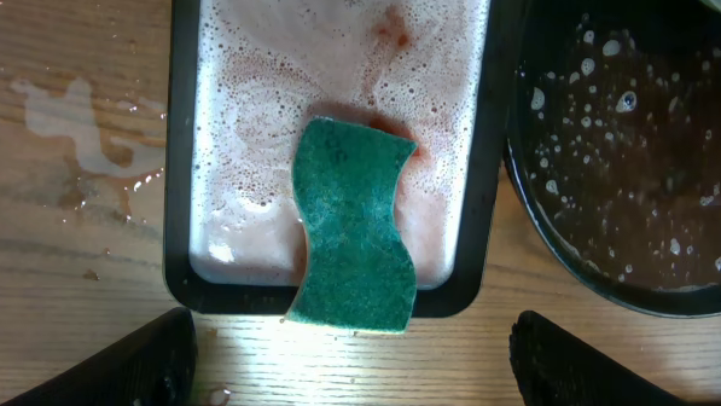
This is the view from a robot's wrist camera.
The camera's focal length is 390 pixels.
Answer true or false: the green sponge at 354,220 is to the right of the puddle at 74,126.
True.
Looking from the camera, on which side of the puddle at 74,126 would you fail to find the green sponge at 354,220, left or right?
Left.
